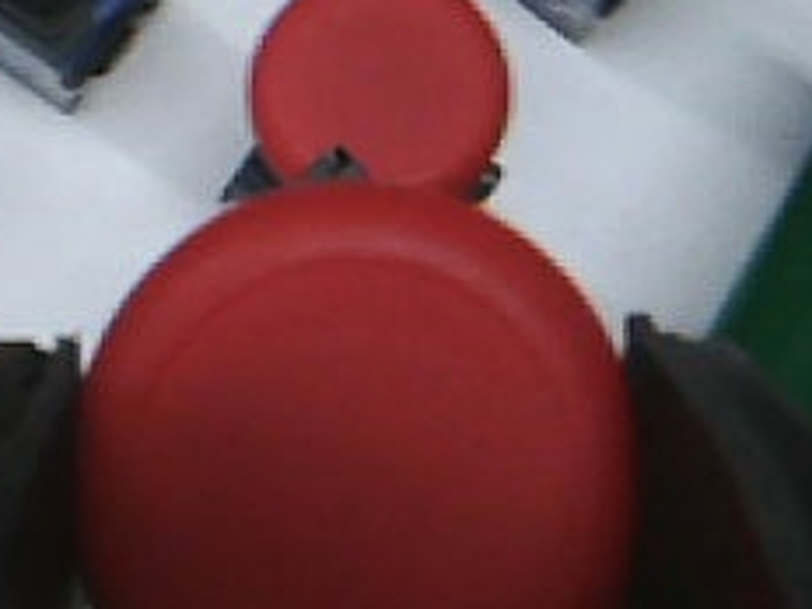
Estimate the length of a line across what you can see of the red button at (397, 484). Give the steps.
Actual span ≈ 3.6 cm
Endpoints: (82, 484), (631, 484)
Span in the image = 631 - 82 = 549 px
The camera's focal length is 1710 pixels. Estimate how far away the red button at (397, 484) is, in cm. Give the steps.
Depth = focal length · actual span / span in the image = 1710 · 3.6 / 549 = 11.2 cm
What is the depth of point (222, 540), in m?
0.110
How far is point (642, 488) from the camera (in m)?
0.118
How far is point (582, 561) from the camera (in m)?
0.111
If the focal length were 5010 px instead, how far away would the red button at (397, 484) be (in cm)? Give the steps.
Depth = focal length · actual span / span in the image = 5010 · 3.6 / 549 = 32.9 cm
